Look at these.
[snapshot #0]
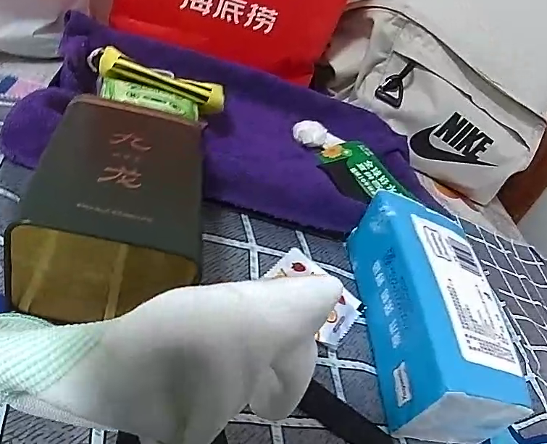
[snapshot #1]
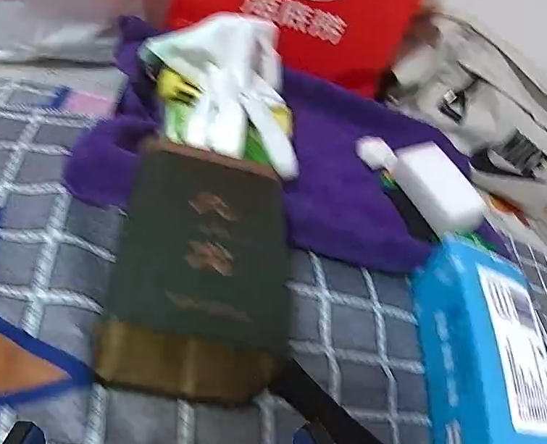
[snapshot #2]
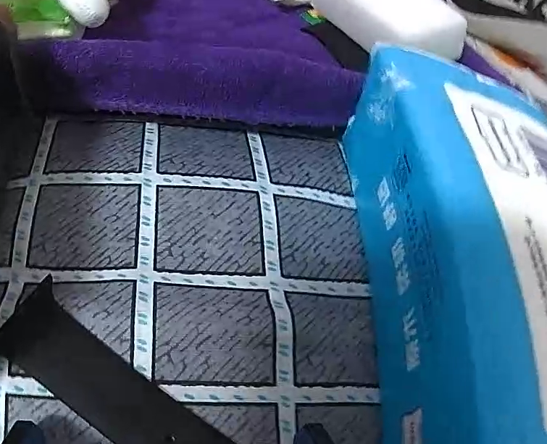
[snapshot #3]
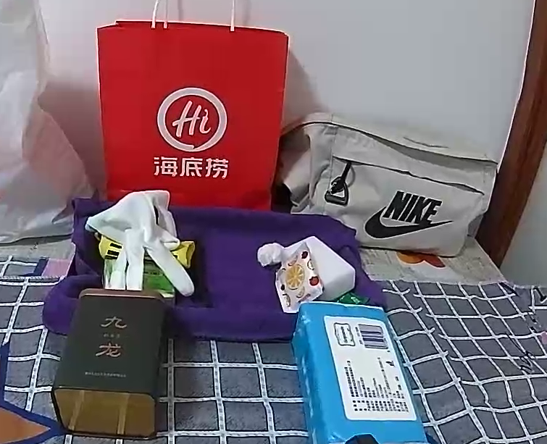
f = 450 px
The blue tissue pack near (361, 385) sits 13.4 inches from the camera.
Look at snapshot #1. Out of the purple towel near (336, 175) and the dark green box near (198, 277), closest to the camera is the dark green box.
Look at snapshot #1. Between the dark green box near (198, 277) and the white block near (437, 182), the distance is 10.5 inches.
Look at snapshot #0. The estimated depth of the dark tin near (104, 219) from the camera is 6.4 inches.
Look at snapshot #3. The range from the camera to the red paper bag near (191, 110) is 21.2 inches.
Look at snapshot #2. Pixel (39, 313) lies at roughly 4.6 inches from the camera.
